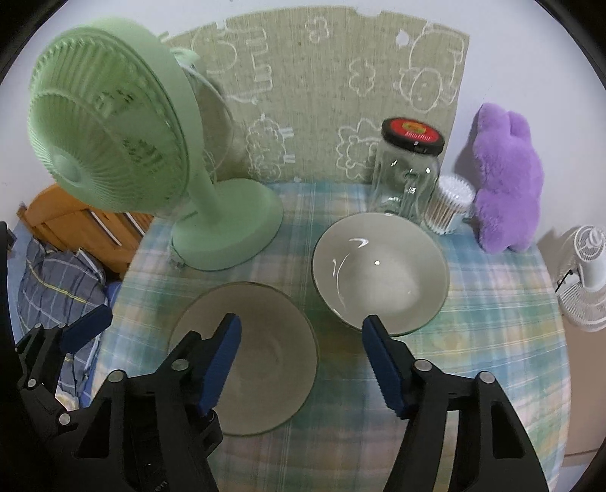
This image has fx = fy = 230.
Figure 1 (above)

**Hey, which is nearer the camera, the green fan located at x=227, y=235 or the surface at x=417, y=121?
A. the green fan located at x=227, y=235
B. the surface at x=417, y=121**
B. the surface at x=417, y=121

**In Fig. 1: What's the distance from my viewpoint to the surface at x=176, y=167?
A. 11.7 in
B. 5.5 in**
B. 5.5 in

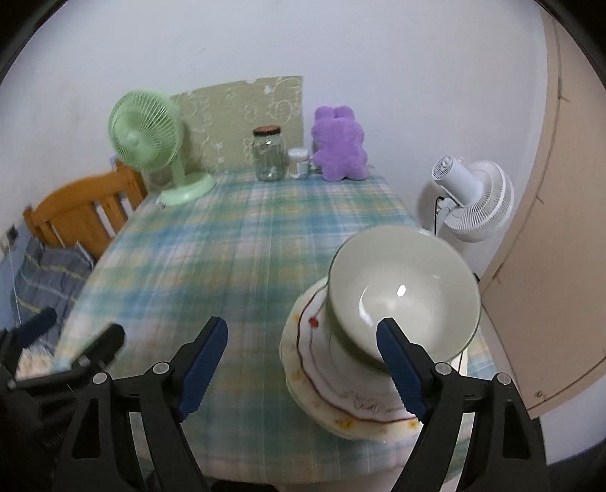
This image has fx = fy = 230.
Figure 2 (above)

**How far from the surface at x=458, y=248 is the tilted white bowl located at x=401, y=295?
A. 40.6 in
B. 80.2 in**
A. 40.6 in

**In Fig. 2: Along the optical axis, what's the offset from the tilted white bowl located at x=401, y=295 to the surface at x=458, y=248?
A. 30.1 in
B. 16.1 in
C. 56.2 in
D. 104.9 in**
A. 30.1 in

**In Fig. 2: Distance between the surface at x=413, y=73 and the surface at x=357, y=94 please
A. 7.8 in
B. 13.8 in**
A. 7.8 in

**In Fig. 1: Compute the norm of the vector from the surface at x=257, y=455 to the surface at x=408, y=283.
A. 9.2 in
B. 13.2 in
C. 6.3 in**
A. 9.2 in

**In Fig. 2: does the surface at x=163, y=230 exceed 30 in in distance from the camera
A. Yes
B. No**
B. No

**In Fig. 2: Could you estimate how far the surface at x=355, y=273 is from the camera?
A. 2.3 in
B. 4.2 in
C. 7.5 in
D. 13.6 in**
C. 7.5 in

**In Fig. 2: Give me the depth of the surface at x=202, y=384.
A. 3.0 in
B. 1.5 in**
A. 3.0 in

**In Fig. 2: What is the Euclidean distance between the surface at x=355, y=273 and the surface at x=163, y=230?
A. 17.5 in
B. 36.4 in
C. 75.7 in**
A. 17.5 in

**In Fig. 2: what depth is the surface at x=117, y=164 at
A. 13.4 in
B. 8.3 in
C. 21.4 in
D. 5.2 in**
C. 21.4 in

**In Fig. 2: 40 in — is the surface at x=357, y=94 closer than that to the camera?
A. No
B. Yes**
B. Yes

